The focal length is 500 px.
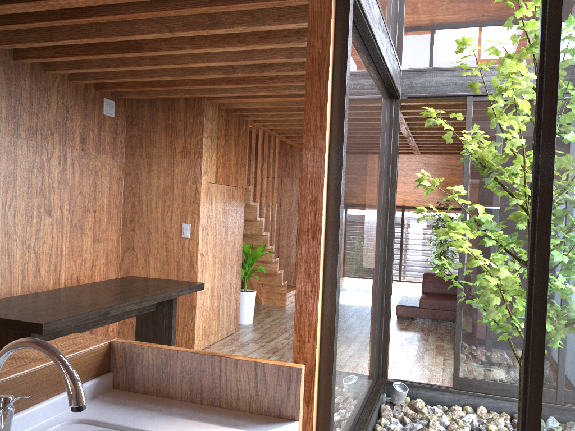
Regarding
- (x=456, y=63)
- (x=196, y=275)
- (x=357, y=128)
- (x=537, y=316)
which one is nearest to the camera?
(x=537, y=316)

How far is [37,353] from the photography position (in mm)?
1245

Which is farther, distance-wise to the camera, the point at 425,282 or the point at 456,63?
the point at 425,282

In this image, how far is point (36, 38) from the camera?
10.1ft

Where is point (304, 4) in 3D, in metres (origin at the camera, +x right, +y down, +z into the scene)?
(0.04, -1.10, 2.56)

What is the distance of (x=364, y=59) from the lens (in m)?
2.79

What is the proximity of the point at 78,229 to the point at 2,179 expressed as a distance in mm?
838

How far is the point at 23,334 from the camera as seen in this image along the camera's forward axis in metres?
2.61

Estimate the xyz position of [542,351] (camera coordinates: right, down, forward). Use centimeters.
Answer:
(88, 47, 178)

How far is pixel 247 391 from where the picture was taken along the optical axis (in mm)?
1267

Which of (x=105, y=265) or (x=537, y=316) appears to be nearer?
(x=537, y=316)

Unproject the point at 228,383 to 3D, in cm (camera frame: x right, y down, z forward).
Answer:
(-17, 43, 128)

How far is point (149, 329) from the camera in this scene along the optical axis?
13.1 feet

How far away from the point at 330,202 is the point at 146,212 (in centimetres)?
302

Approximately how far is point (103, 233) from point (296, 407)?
3705 millimetres

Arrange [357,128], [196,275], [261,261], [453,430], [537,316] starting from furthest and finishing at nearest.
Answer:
[261,261] > [196,275] > [453,430] > [357,128] > [537,316]

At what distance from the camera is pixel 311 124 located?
6.63 feet

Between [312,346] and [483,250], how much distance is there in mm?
2266

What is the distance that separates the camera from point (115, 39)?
9.64 feet

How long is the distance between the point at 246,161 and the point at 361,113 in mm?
2776

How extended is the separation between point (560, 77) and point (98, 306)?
2.60 meters

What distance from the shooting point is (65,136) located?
4003 mm
